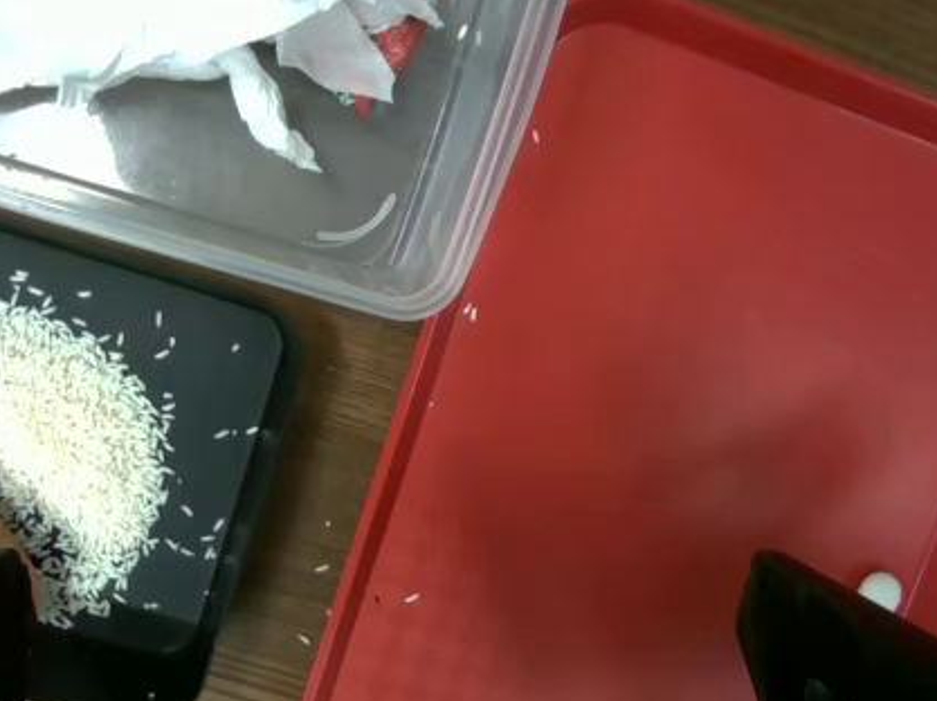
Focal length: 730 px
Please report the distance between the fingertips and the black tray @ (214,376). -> about 24.2 cm
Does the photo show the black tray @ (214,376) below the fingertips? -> no
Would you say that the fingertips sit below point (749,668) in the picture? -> no
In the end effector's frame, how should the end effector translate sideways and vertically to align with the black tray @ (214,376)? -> left 7.9 cm, then down 8.9 cm
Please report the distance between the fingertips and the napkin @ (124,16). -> about 26.4 cm
